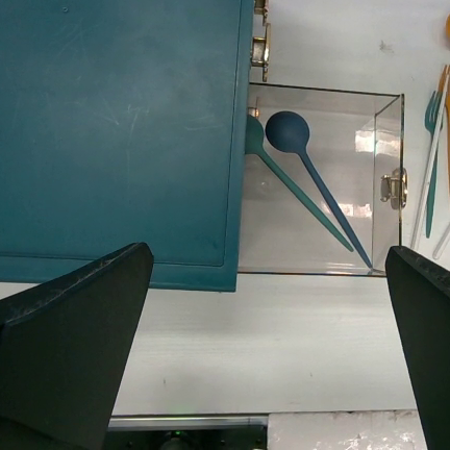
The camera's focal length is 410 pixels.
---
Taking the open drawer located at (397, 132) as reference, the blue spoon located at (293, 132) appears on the left side in the photo.
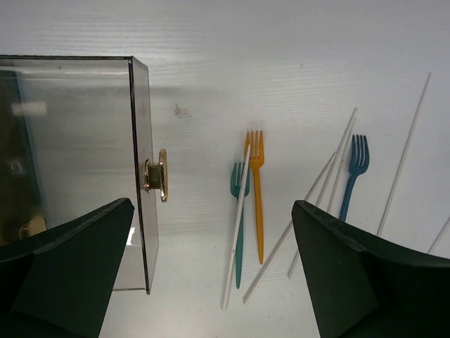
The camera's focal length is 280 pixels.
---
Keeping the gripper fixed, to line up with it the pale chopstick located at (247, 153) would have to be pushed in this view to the left.
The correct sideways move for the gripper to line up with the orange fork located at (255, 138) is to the right.
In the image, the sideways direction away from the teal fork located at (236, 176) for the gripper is left.
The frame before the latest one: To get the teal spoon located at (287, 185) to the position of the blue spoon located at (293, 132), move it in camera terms 5 mm to the right, 48 mm up and 13 mm back.
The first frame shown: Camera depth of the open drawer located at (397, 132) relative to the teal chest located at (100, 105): farther.
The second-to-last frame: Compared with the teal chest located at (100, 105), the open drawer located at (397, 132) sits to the right in the photo.
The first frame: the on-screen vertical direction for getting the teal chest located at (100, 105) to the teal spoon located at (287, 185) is down
